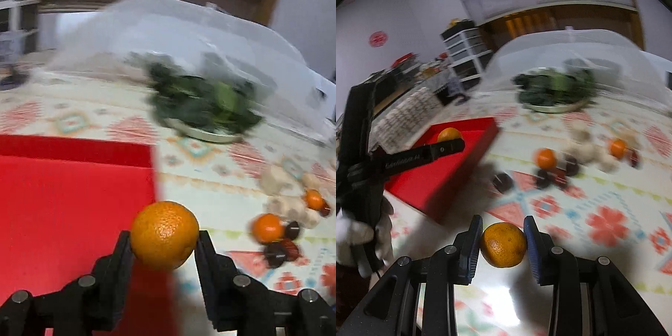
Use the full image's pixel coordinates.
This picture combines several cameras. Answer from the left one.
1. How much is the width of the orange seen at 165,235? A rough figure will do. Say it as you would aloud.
thirty-five millimetres
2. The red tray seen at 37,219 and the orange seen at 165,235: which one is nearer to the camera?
the orange
